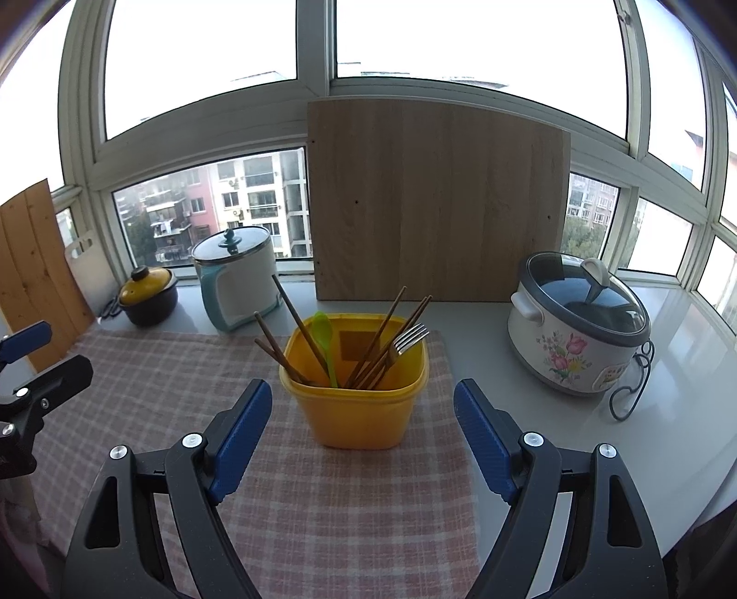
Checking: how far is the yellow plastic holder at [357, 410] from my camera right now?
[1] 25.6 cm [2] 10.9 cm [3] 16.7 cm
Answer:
1
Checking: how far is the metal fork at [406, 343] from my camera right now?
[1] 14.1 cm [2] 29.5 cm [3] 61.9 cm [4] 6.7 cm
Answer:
2
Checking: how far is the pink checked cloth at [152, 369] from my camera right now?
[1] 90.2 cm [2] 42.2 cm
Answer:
2
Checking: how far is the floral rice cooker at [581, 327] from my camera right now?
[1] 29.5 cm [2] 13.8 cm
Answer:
1
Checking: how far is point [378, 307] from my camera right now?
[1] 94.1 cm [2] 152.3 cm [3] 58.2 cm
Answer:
3
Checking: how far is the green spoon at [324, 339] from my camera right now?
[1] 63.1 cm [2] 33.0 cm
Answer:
2
